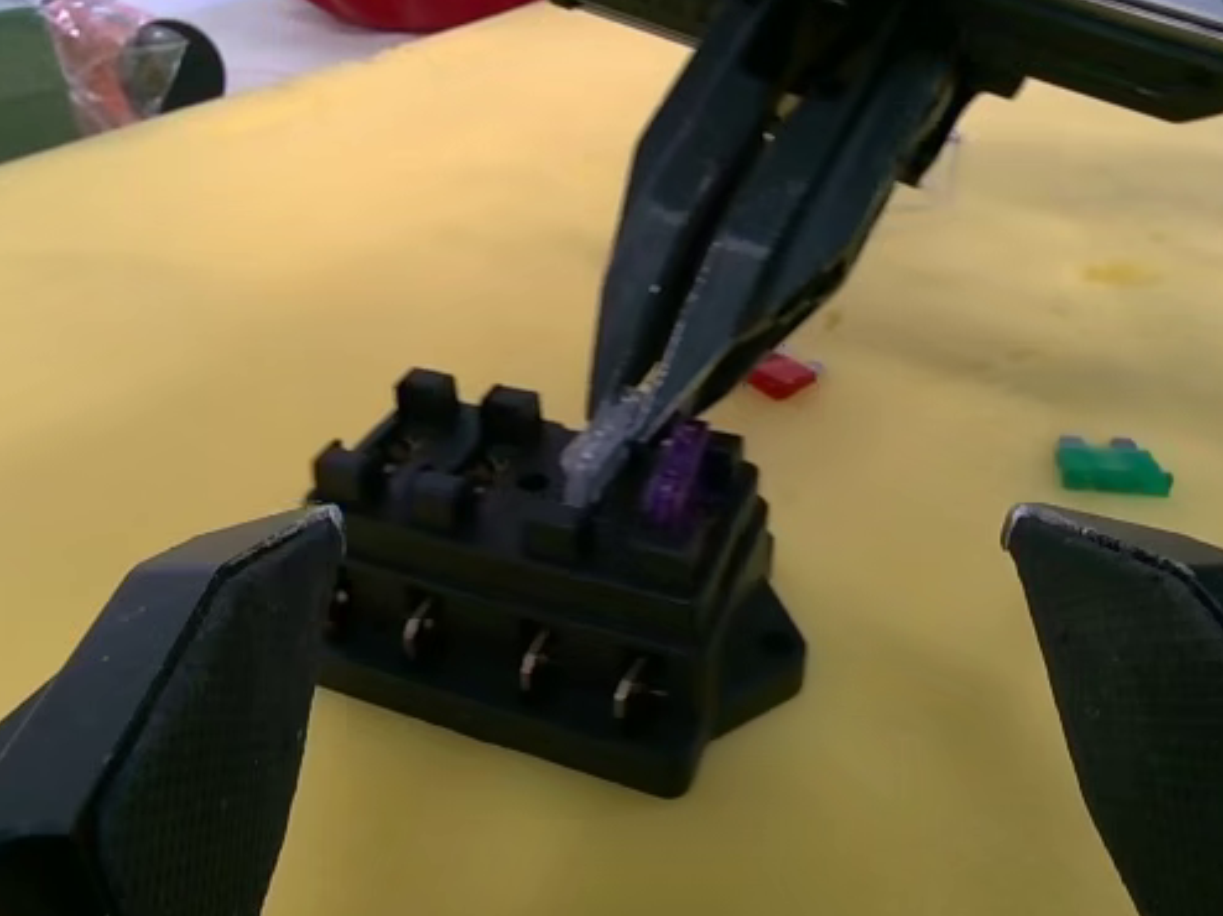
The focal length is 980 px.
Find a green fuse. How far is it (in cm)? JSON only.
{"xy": [1110, 466], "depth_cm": 18.2}
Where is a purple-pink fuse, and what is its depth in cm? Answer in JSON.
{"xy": [677, 471], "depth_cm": 13.2}
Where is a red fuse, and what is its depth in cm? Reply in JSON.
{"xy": [783, 377], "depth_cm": 21.3}
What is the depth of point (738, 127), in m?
0.14
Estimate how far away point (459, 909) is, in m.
0.12
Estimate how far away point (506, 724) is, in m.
0.14
